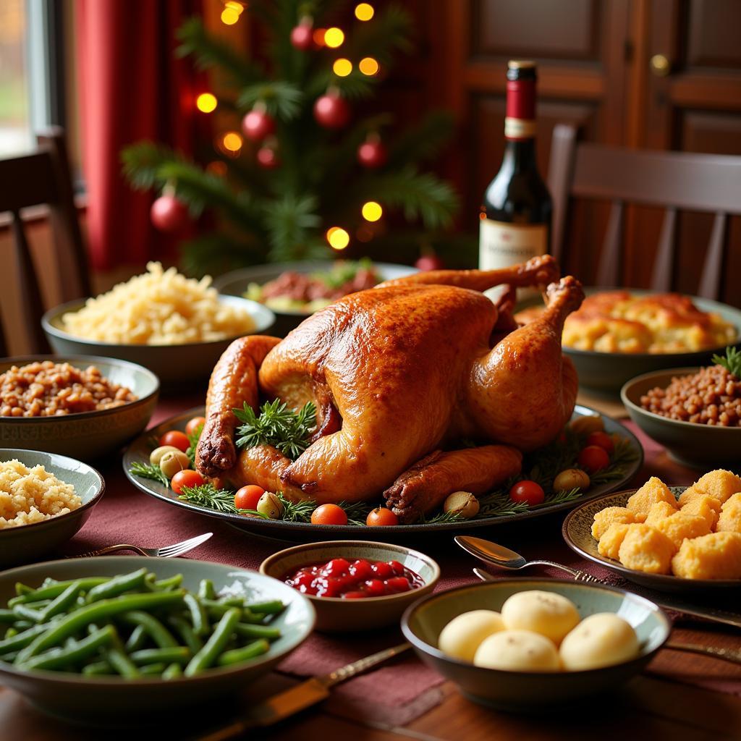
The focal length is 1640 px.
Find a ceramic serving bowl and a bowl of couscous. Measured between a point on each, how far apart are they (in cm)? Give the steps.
Ceramic serving bowl: pixel (524, 681), depth ~ 103.2 cm
Bowl of couscous: pixel (157, 325), depth ~ 170.0 cm
Gap across the image ~ 39.9 cm
Depth gap = 170.0 - 103.2 = 66.8 cm
Total distance = sqrt(gap across the image**2 + depth gap**2) = sqrt(39.9**2 + 66.8**2) = 77.8 cm
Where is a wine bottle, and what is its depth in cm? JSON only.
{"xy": [517, 183], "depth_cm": 175.1}
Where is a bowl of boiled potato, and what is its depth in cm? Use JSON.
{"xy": [535, 639], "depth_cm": 104.5}
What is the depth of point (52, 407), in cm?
147.0
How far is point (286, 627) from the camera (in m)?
1.085
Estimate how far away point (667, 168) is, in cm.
211.5
